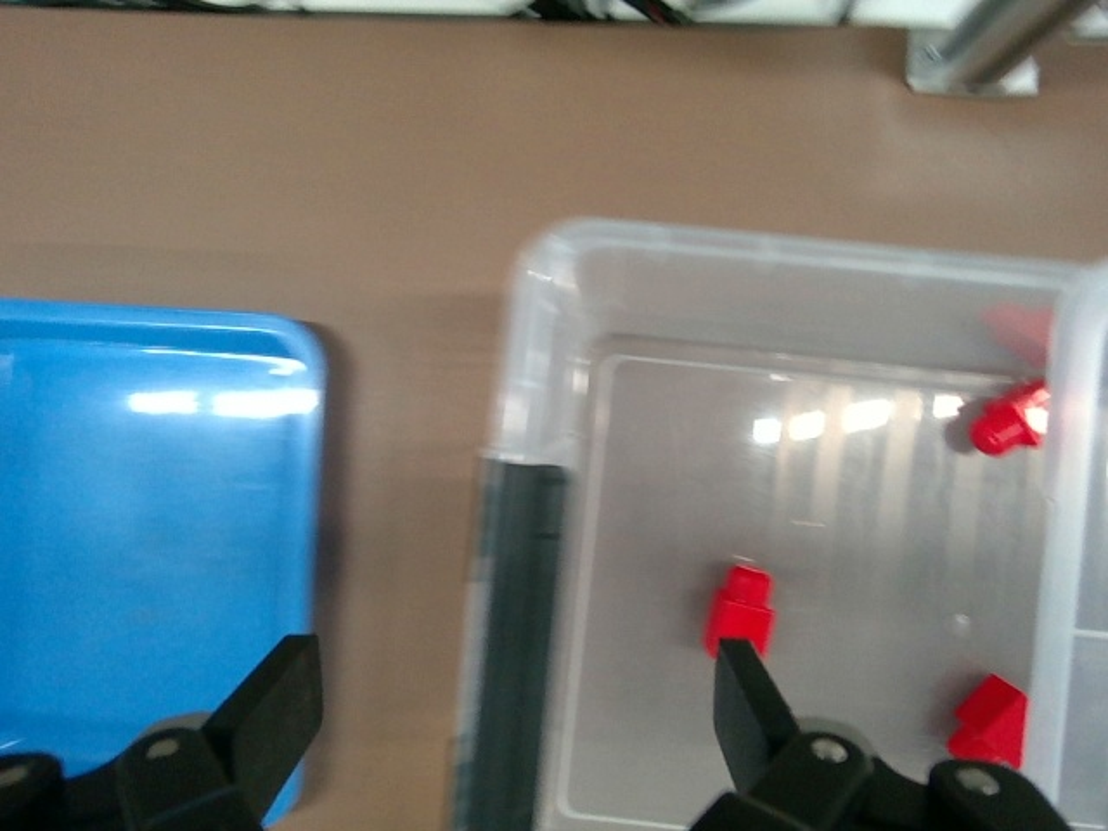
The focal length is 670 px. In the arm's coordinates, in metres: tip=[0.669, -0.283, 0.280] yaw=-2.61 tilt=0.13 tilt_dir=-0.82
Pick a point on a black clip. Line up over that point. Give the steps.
Black clip: at (515, 643)
Where the gripper would land: (542, 584)
Error right in the picture ≈ -0.012 m
Error up in the picture ≈ -0.024 m
Picture right, in the arm's axes = (cos(yaw), sin(yaw)) = (cos(-2.61), sin(-2.61)) = (-0.862, -0.507)
Picture up, in the arm's axes = (-sin(yaw), cos(yaw)) = (0.507, -0.862)
Move = error right * picture right + error up * picture up = -0.012 * (-0.862, -0.507) + (-0.024) * (0.507, -0.862) = (-0.002, 0.027) m
Target = tip + move = (0.669, -0.283) + (-0.002, 0.027) = (0.667, -0.256) m
Distance to move = sqrt((-0.002)^2 + 0.027^2) = 0.027 m
Already lined up (within 0.02 m)? 0.027 >= 0.02, so no
